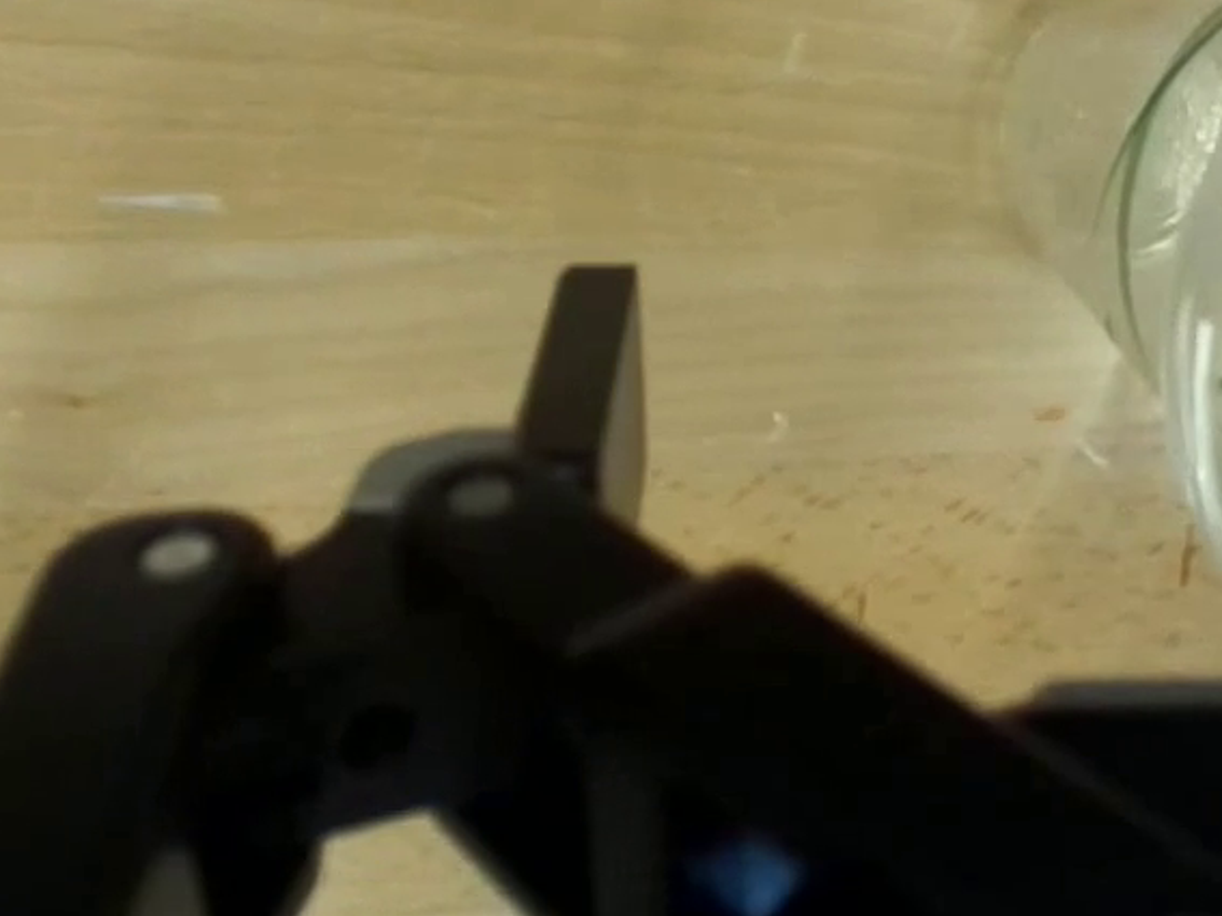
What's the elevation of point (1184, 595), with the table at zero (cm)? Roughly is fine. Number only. 0
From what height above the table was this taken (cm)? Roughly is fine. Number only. 26
